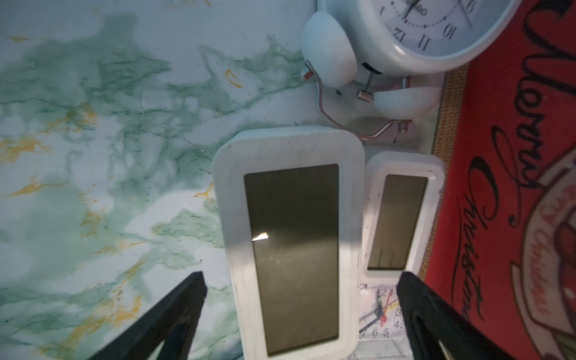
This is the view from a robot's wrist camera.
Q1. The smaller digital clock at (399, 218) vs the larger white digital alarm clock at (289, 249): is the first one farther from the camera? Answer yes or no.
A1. yes

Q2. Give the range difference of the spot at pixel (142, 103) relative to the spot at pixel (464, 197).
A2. -2.6 cm, approximately.

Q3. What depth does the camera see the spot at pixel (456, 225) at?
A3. Roughly 15.2 cm.

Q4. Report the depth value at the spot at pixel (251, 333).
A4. 11.5 cm, roughly.

